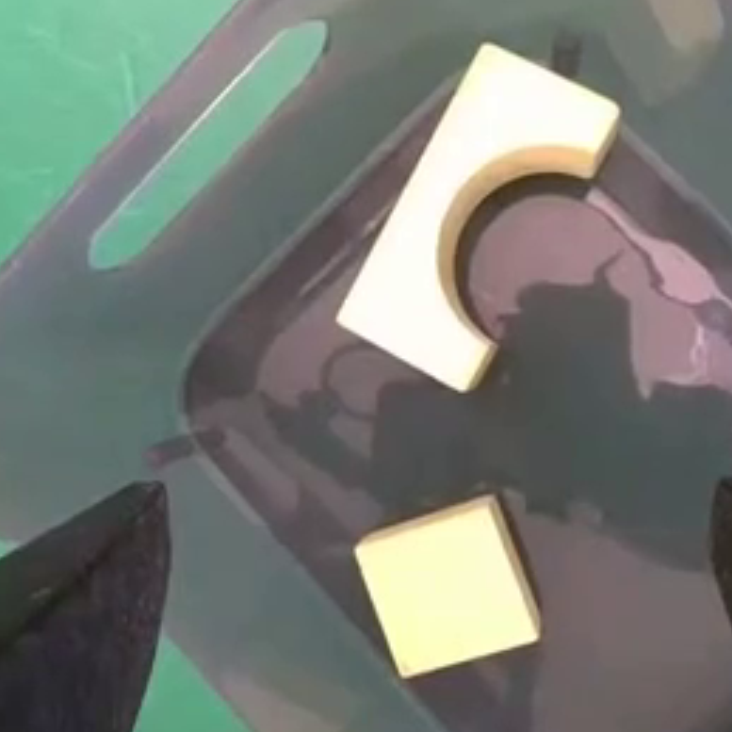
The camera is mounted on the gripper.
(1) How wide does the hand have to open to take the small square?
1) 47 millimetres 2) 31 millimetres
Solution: 2
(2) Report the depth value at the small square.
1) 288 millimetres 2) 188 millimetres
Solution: 2
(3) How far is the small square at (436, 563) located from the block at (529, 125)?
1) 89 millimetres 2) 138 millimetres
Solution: 1
